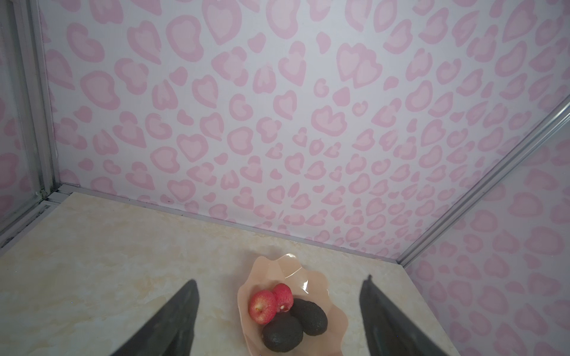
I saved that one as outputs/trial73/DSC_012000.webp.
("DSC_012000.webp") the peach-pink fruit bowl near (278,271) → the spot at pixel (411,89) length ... 54cm
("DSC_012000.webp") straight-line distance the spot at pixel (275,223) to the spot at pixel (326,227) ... 19cm
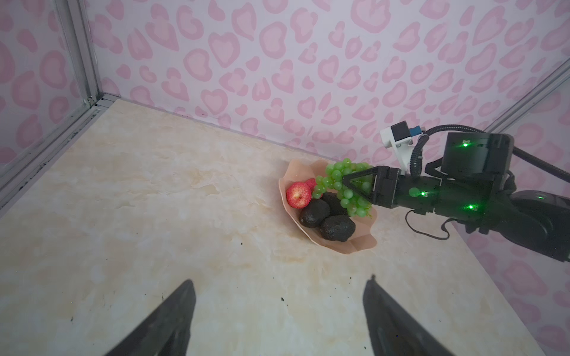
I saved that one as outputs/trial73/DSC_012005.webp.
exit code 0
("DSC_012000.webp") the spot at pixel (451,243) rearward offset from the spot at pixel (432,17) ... 31cm
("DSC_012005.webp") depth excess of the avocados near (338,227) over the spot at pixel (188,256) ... 8cm
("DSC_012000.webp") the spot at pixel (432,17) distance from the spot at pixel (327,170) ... 39cm
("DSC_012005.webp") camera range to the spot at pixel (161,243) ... 33cm
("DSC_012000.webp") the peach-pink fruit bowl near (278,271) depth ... 50cm
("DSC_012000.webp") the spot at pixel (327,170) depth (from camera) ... 59cm
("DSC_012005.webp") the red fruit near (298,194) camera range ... 43cm
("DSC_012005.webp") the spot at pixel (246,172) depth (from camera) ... 51cm
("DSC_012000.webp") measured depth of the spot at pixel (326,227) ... 71cm
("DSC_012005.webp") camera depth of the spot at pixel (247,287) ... 34cm
